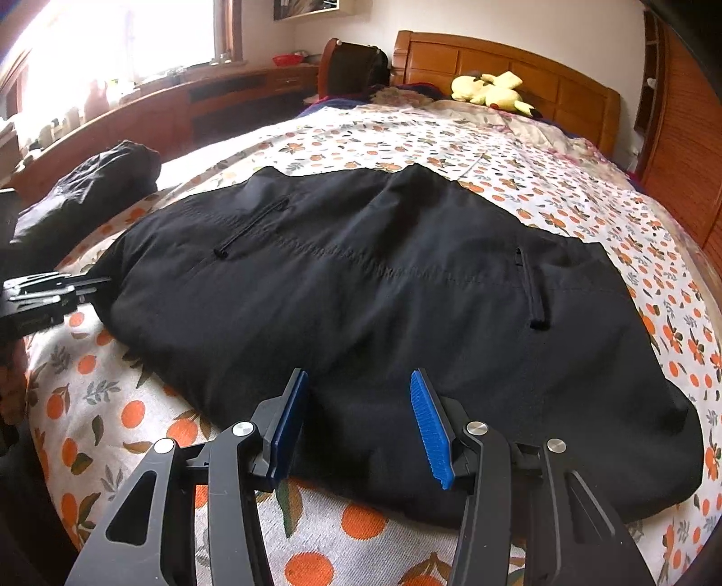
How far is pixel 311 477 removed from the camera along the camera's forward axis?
0.349 feet

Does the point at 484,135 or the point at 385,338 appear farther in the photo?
the point at 484,135

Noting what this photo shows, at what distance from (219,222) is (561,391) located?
0.259m

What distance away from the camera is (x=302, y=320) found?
0.142m

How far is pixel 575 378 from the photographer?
10.3 cm

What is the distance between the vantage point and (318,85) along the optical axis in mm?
960

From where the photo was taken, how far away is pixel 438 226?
21.7cm

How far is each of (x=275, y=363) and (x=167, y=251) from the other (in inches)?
5.21

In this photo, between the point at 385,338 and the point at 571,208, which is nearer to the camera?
the point at 385,338

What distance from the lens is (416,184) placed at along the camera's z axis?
274mm

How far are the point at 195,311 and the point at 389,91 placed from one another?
1.620m

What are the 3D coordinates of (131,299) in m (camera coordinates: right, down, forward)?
(-0.165, -0.005, 0.148)

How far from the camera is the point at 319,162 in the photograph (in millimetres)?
424

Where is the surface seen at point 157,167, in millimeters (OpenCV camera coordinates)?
(-381, -261, 363)

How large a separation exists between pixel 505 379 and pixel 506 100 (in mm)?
1614

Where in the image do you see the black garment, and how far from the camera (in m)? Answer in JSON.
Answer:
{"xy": [384, 293], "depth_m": 0.158}

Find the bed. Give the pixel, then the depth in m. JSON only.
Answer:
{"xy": [135, 414], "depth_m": 0.123}

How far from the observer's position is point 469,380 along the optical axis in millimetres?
119

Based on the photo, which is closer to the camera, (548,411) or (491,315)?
(548,411)
